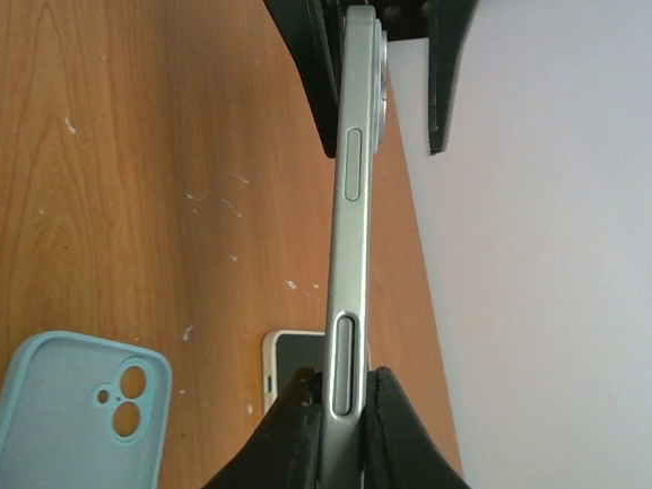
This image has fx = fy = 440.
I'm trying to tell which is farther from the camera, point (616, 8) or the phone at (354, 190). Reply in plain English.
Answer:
point (616, 8)
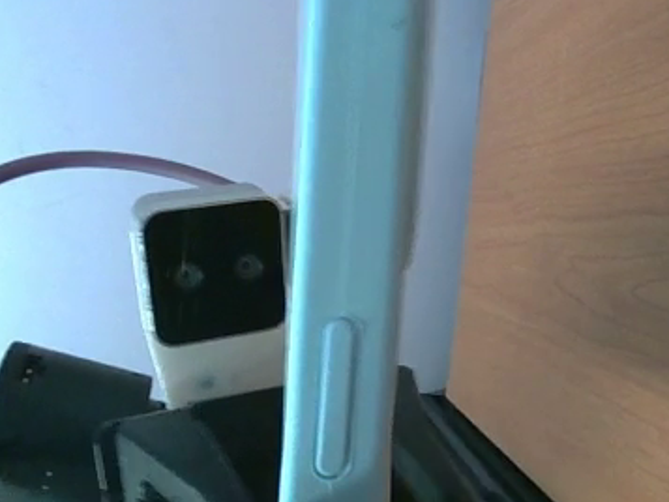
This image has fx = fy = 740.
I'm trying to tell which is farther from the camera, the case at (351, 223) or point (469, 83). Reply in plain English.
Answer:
point (469, 83)
